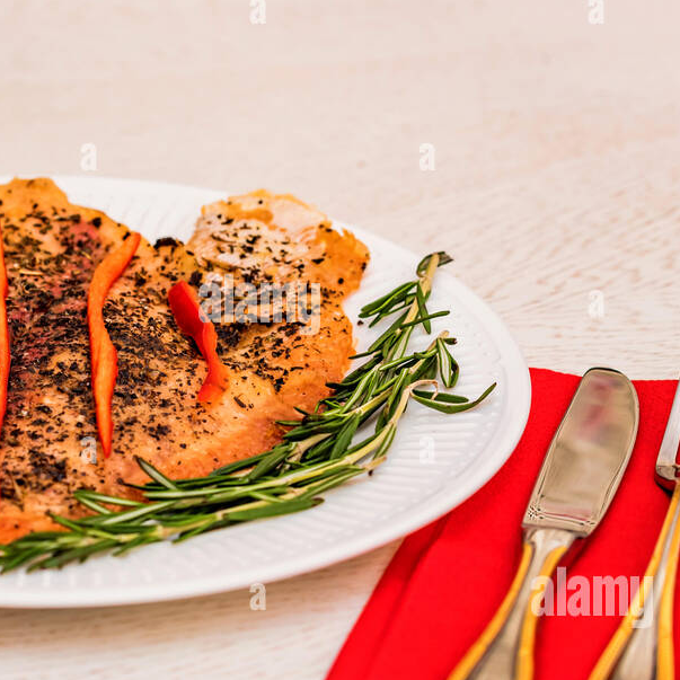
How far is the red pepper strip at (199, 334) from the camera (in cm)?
81.8
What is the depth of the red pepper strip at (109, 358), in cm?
79.0
